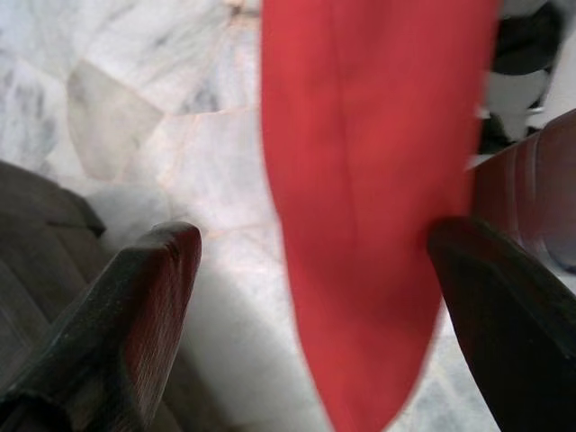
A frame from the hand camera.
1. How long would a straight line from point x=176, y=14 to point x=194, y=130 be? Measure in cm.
30.2
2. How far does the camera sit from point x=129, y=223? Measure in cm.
90.0
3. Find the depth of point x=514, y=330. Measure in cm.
6.5
